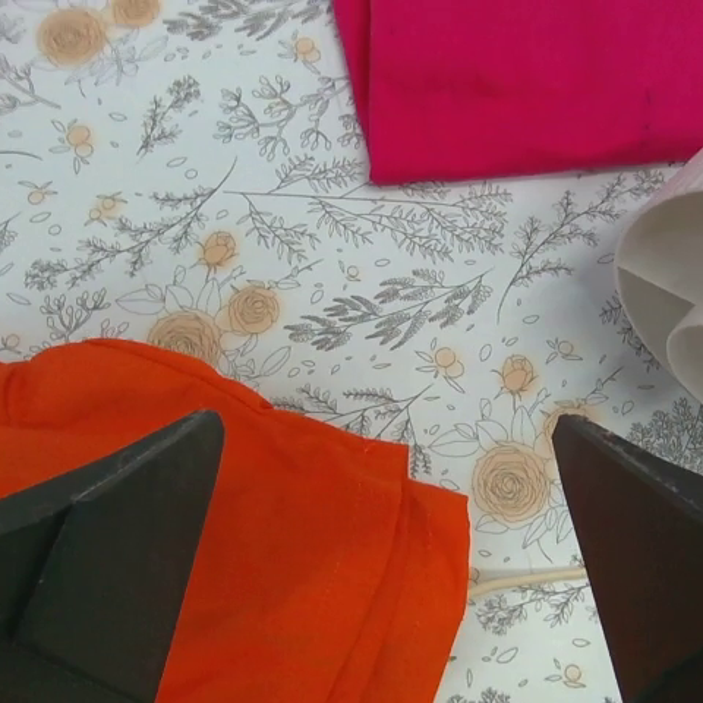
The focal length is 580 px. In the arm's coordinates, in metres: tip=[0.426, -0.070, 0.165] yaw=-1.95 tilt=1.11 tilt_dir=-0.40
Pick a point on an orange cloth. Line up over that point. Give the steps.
Orange cloth: at (327, 589)
Where the gripper would land: (380, 457)
Gap right in the image ≈ -0.021 m
Gap up in the image ≈ -0.055 m
Image right, in the arm's axes = (cos(yaw), sin(yaw)) = (cos(-1.95), sin(-1.95)) = (-0.370, -0.929)
Image up, in the arm's axes = (-sin(yaw), cos(yaw)) = (0.929, -0.370)
Move = gap right × image right + gap up × image up = -0.021 × (-0.370, -0.929) + (-0.055) × (0.929, -0.370) = (-0.043, 0.040) m
Target = tip + move = (0.426, -0.070) + (-0.043, 0.040) = (0.383, -0.030) m
Distance to move = √((-0.043)² + 0.040²) = 0.059 m
Lined up already (within 0.02 m)? 0.059 ≥ 0.02, so no
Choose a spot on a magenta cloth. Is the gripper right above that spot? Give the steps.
Magenta cloth: at (473, 88)
Where the gripper would land: (380, 457)
Gap right in the image ≈ 0.049 m
Gap up in the image ≈ 0.196 m
Image right, in the arm's axes = (cos(yaw), sin(yaw)) = (cos(-1.95), sin(-1.95)) = (-0.370, -0.929)
Image up, in the arm's axes = (-sin(yaw), cos(yaw)) = (0.929, -0.370)
Move = gap right × image right + gap up × image up = 0.049 × (-0.370, -0.929) + 0.196 × (0.929, -0.370) = (0.164, -0.118) m
Target = tip + move = (0.426, -0.070) + (0.164, -0.118) = (0.590, -0.188) m
Distance to move = √(0.164² + (-0.118)²) = 0.202 m
Lined up (within 0.02 m)? 0.202 ≥ 0.02, so no
